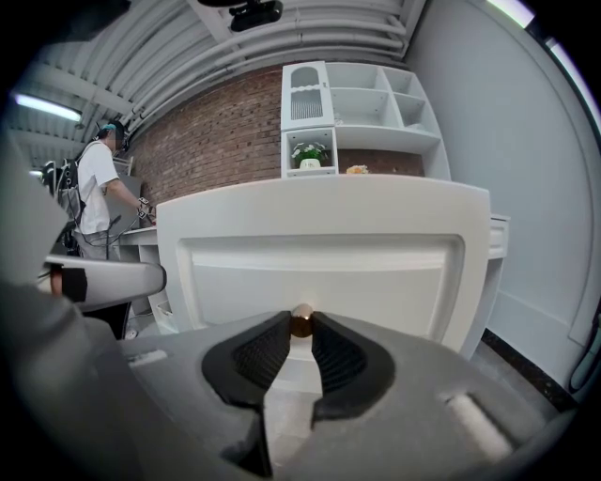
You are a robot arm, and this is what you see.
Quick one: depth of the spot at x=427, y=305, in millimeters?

roughly 97 millimeters

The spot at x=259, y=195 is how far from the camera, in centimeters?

roughly 10.7 centimeters

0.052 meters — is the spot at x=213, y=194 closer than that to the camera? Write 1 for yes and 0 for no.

0

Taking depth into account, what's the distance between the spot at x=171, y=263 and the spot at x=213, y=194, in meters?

roughly 0.099 meters

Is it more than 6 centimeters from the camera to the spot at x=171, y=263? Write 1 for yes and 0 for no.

1

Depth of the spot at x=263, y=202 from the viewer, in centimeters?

roughly 10.7 centimeters

